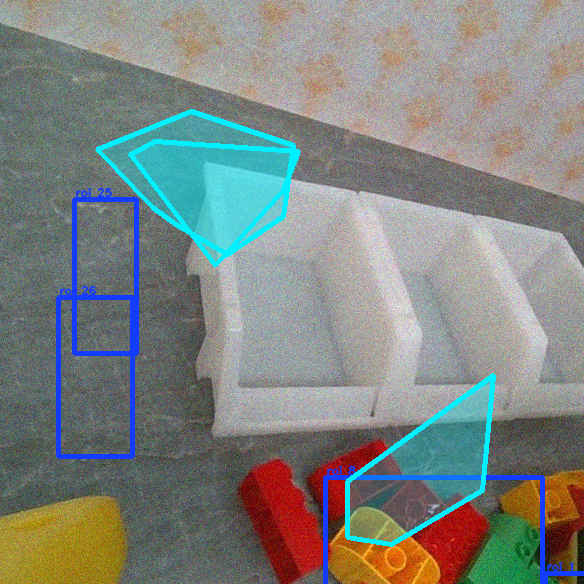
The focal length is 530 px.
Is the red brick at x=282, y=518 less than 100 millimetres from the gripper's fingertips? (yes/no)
No.

